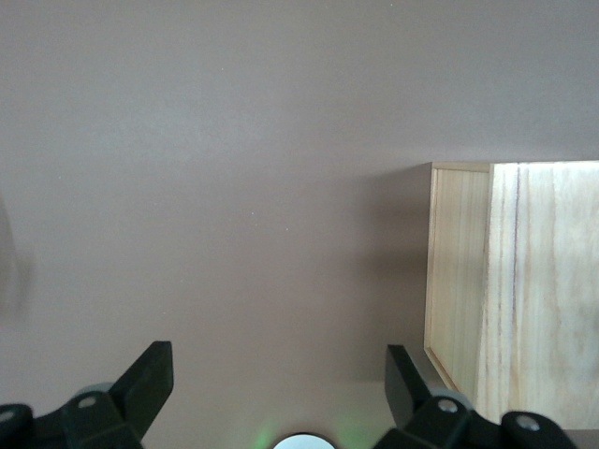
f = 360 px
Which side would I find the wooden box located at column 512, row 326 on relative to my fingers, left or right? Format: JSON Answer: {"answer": "right"}
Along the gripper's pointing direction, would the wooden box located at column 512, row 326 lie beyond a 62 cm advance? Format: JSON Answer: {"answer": false}
